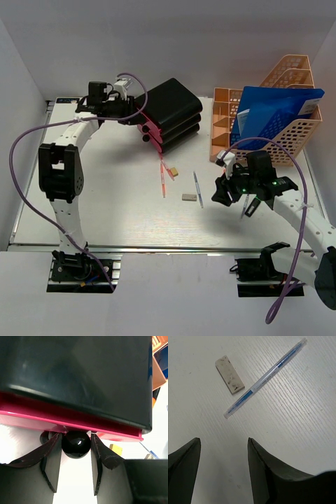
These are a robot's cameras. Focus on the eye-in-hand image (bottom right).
the grey eraser at pixel [230, 380] measured length: 6 cm.
line length the blue pen at pixel [264, 378] to the grey eraser at pixel [230, 380]: 5 cm.
the grey eraser at pixel [230, 380] grasp width: 2 cm.
